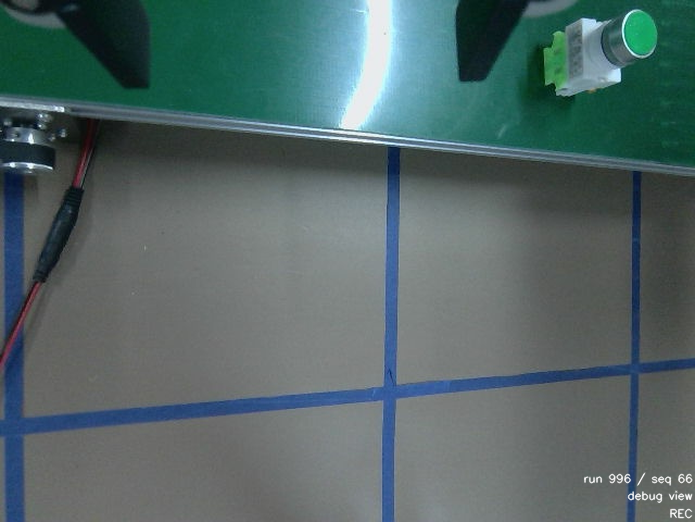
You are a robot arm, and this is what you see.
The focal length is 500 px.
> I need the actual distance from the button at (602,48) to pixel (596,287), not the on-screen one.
8.4 in
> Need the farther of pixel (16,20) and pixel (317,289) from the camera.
pixel (317,289)
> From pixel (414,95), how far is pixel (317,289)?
5.7 in
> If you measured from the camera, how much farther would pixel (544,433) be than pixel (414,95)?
4.6 in
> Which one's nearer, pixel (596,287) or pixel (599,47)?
pixel (599,47)
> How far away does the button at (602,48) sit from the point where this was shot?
12.2 in
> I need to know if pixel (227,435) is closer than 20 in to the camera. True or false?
true
